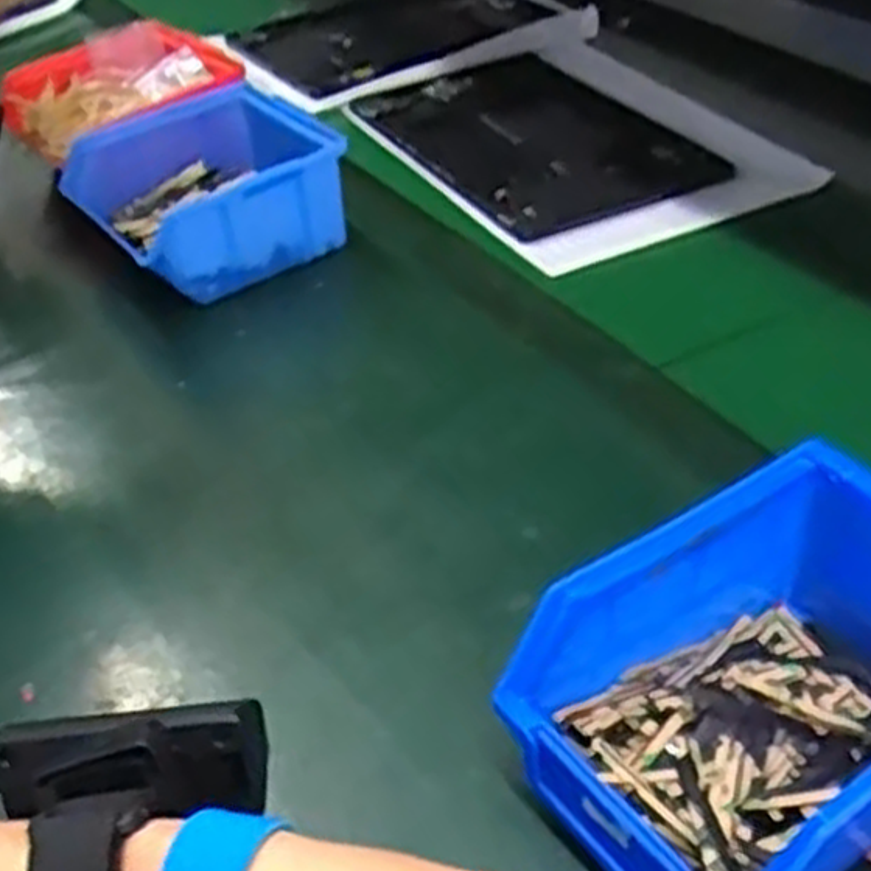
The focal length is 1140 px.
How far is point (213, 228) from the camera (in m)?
0.630
